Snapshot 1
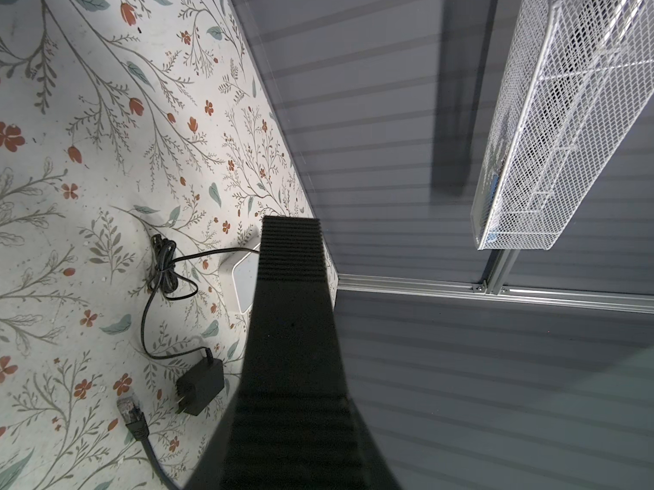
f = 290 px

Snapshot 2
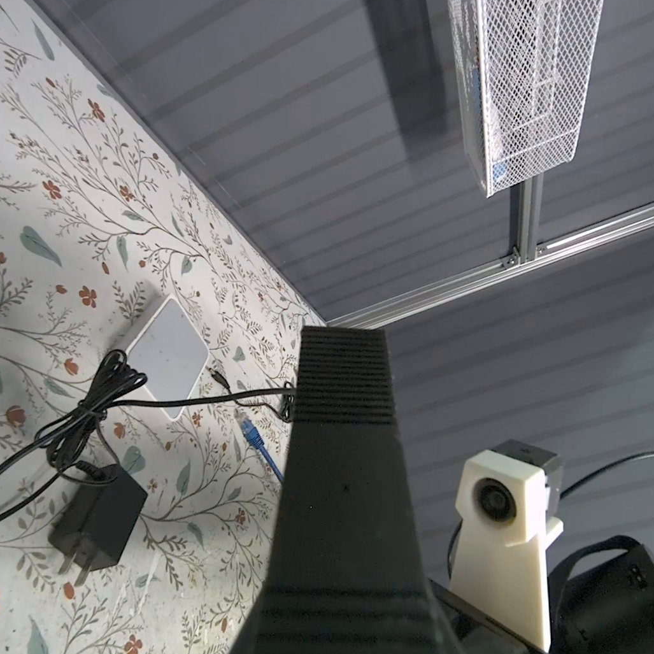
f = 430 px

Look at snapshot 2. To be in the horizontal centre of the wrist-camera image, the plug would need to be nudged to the right.
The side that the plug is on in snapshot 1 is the left.
